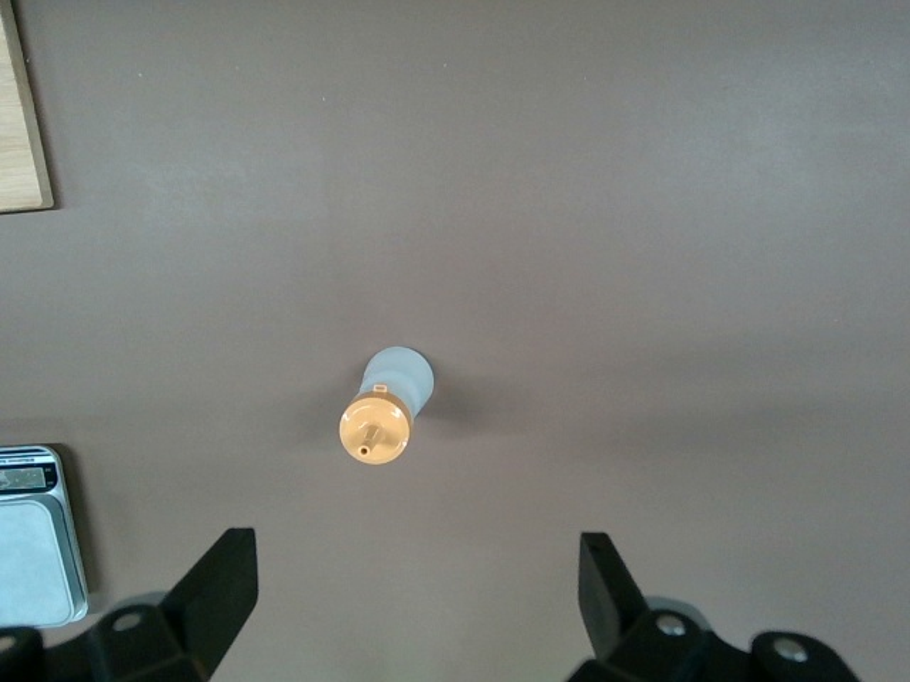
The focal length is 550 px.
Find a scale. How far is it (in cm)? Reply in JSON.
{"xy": [43, 576], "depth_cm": 57.6}
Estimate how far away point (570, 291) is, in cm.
54.8
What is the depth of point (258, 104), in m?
0.523
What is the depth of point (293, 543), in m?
0.604
